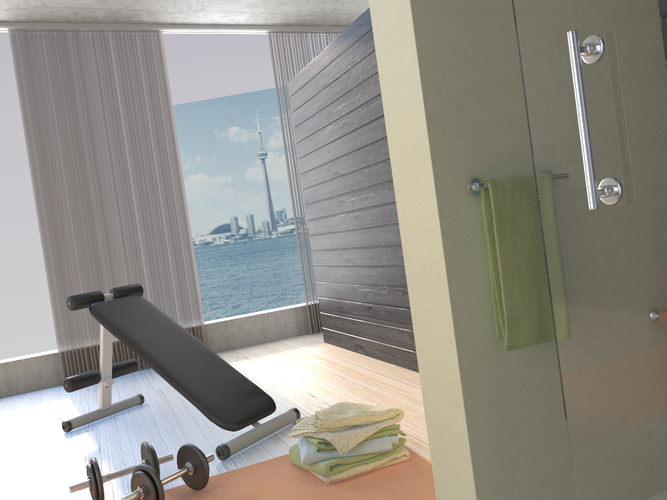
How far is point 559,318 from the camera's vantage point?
44.6 inches

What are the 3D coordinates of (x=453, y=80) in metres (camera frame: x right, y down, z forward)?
(0.30, -0.42, 1.44)

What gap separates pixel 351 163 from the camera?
3822 mm

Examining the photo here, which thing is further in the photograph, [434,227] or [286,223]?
[286,223]

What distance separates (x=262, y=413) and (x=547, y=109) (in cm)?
201

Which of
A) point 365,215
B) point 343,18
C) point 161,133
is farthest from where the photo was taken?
point 343,18

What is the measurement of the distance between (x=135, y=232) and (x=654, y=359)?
4259 millimetres

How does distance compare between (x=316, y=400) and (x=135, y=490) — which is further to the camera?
(x=316, y=400)

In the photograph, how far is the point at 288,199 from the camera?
113 ft

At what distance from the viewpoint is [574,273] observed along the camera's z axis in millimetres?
1081

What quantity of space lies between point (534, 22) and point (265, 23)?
4329mm

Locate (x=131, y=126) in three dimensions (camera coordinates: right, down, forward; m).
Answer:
(-1.62, -0.99, 4.64)

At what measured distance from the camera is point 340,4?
4.82 meters

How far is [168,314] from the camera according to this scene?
473 centimetres

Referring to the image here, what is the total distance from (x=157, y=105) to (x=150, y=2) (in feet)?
2.58

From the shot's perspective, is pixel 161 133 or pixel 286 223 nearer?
pixel 161 133

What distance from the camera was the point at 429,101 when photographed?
141cm

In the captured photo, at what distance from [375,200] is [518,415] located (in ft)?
7.30

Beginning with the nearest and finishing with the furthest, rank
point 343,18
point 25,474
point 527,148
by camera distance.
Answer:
1. point 527,148
2. point 25,474
3. point 343,18

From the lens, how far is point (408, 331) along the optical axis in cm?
344

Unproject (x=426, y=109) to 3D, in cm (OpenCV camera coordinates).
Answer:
(23, -34, 141)

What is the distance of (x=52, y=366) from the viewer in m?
4.45

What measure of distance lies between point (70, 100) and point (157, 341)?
8.32 feet
